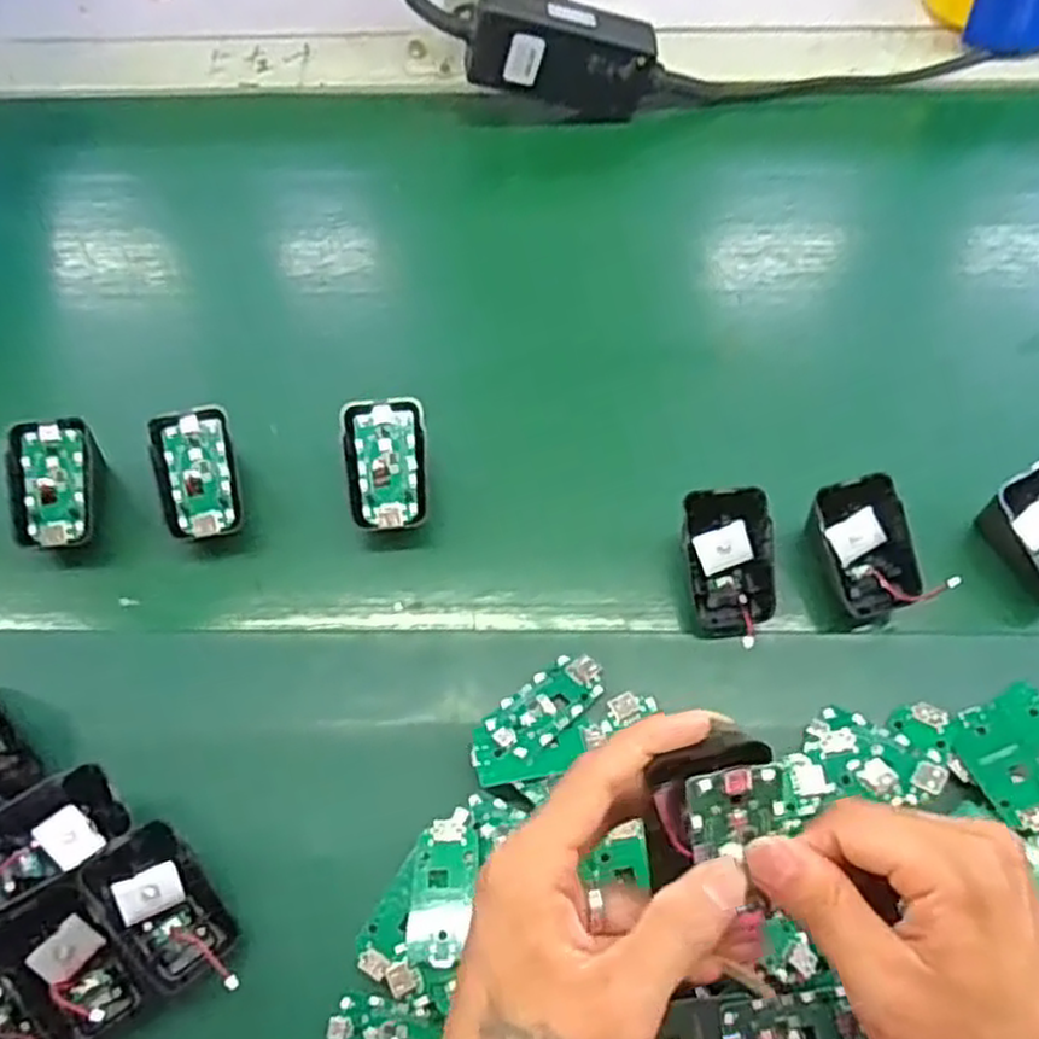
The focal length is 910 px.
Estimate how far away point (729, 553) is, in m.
0.459
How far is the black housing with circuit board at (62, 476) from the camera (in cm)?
49.9
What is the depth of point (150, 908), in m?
0.400
